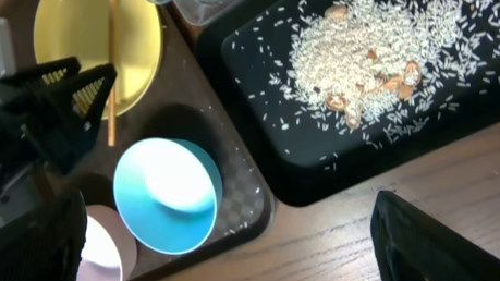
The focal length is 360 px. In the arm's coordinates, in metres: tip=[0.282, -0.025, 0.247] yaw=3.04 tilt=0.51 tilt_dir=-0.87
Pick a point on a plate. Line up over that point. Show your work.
Plate: pixel (71, 23)
Going straight down, the gripper lands at: (329, 108)
Error right in the picture ≈ -0.309 m
Error up in the picture ≈ 0.091 m
Picture right, in the arm's axes = (cos(yaw), sin(yaw)) = (cos(3.04), sin(3.04)) = (-0.995, 0.101)
Picture up, in the arm's axes = (-sin(yaw), cos(yaw)) = (-0.101, -0.995)
Move = error right × picture right + error up × picture up = -0.309 × (-0.995, 0.101) + 0.091 × (-0.101, -0.995) = (0.298, -0.122) m
Target = tip + move = (0.282, -0.025) + (0.298, -0.122) = (0.580, -0.147) m
Length of the move = √(0.298² + (-0.122)²) = 0.322 m
Lined up before moving (within 0.02 m)? 0.322 ≥ 0.02, so no
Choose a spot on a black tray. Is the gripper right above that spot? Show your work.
Black tray: pixel (304, 179)
Going straight down, the gripper lands at: (329, 108)
Error right in the picture ≈ -0.023 m
Error up in the picture ≈ -0.072 m
Picture right, in the arm's axes = (cos(yaw), sin(yaw)) = (cos(3.04), sin(3.04)) = (-0.995, 0.101)
Picture up, in the arm's axes = (-sin(yaw), cos(yaw)) = (-0.101, -0.995)
Move = error right × picture right + error up × picture up = -0.023 × (-0.995, 0.101) + (-0.072) × (-0.101, -0.995) = (0.030, 0.069) m
Target = tip + move = (0.282, -0.025) + (0.030, 0.069) = (0.312, 0.044) m
Length of the move = √(0.030² + 0.069²) = 0.075 m
Lined up (within 0.02 m)? 0.075 ≥ 0.02, so no
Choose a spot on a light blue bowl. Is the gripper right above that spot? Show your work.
Light blue bowl: pixel (168, 162)
Going straight down, the gripper lands at: (329, 108)
Error right in the picture ≈ -0.173 m
Error up in the picture ≈ -0.070 m
Picture right, in the arm's axes = (cos(yaw), sin(yaw)) = (cos(3.04), sin(3.04)) = (-0.995, 0.101)
Picture up, in the arm's axes = (-sin(yaw), cos(yaw)) = (-0.101, -0.995)
Move = error right × picture right + error up × picture up = -0.173 × (-0.995, 0.101) + (-0.070) × (-0.101, -0.995) = (0.179, 0.052) m
Target = tip + move = (0.282, -0.025) + (0.179, 0.052) = (0.461, 0.027) m
Length of the move = √(0.179² + 0.052²) = 0.186 m
Lined up (within 0.02 m)? 0.186 ≥ 0.02, so no
